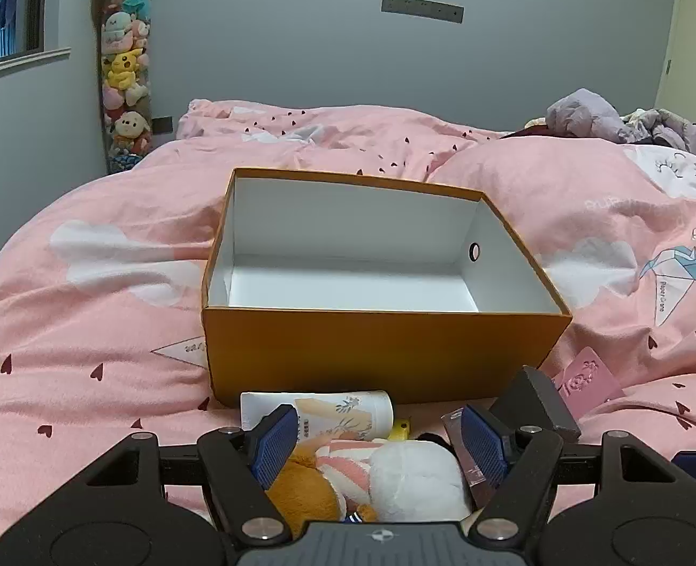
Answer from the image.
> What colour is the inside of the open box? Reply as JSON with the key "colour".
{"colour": "white"}
> Is the orange box seen at (380, 356) nearer the camera than the plush column seen at (125, 67) is?
Yep.
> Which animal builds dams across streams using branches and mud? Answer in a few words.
The beaver.
> farther from camera: the grey wall seen at (299, 51) than pixel (278, 346)?
Yep.
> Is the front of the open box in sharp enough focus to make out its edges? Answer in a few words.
Yes, its edges are clear.
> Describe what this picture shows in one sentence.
A gripper reaches toward an open, empty box and a few small items, including soft toys, lying on a bed with a patterned cover in a bedroom.
